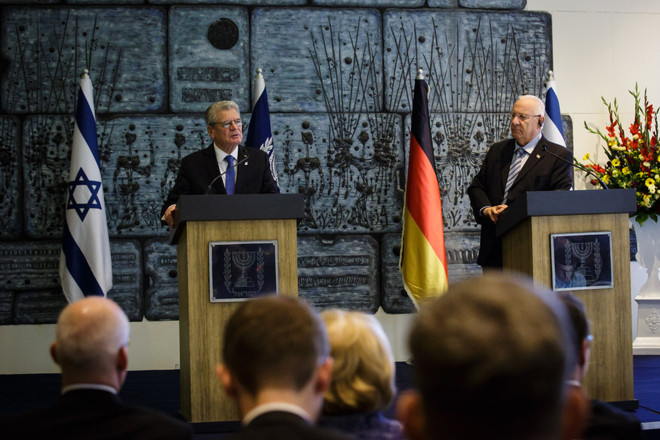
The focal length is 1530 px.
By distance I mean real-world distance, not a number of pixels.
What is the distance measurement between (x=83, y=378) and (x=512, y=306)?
2.17 metres

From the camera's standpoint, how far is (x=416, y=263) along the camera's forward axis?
11547 mm

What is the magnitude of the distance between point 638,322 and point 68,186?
185 inches

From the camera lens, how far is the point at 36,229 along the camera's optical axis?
469 inches

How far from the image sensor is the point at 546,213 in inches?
289

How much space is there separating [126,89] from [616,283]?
18.8 feet

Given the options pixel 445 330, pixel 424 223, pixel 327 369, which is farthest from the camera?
pixel 424 223

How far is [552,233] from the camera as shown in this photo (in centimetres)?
737

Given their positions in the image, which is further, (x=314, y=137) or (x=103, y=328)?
(x=314, y=137)

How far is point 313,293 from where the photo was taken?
40.5ft

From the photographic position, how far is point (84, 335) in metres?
3.46

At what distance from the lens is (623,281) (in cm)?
751

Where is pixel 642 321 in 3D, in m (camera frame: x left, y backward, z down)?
(-2.53, -12.41, 0.82)

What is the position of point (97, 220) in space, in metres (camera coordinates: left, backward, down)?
(1.70, -11.20, 0.00)

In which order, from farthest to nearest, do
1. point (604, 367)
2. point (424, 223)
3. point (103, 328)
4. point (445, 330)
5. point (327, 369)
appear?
point (424, 223) > point (604, 367) > point (103, 328) > point (327, 369) > point (445, 330)

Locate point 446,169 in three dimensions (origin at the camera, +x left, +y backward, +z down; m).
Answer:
(-0.97, -12.71, -0.42)

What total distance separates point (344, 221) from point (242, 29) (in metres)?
1.77

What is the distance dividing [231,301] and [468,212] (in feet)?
19.1

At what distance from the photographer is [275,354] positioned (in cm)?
255

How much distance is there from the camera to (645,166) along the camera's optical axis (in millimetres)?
12062

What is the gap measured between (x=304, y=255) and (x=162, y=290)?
3.89 feet

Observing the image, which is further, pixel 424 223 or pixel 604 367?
pixel 424 223

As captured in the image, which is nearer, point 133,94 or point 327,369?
point 327,369
